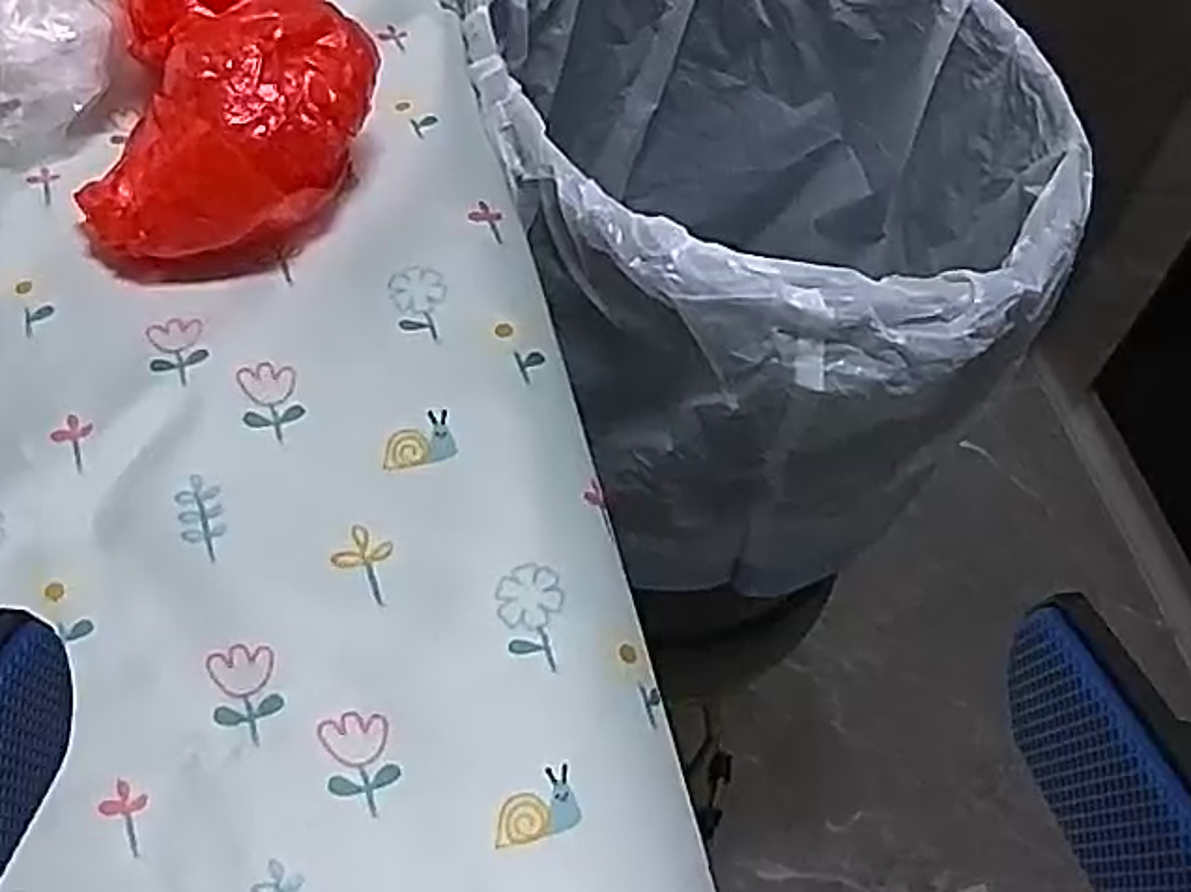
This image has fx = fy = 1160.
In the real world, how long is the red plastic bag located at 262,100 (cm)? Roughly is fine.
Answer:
~9 centimetres
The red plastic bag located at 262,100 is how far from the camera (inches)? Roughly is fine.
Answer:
~12 inches
